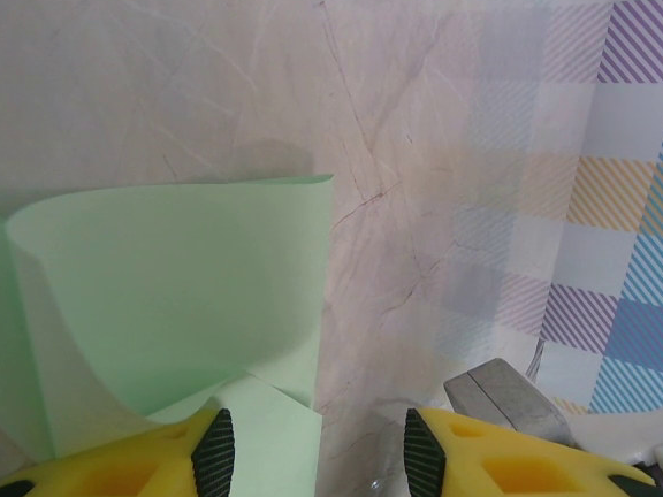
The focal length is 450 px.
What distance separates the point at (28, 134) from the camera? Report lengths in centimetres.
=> 5.6 cm
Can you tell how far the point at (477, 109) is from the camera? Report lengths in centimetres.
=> 19.8 cm
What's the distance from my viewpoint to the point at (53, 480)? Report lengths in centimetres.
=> 6.0 cm
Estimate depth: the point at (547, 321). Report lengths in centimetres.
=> 65.5 cm
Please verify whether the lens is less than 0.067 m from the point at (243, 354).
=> No
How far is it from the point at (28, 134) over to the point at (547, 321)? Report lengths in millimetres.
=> 703 mm
